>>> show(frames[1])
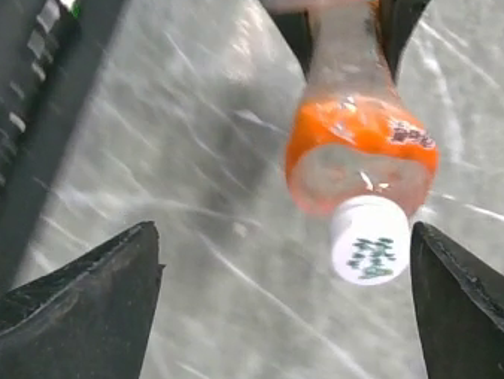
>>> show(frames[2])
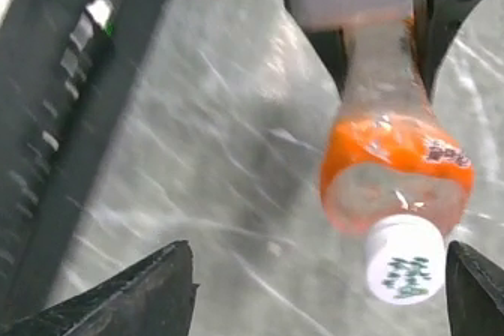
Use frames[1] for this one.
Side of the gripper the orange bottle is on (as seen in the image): right
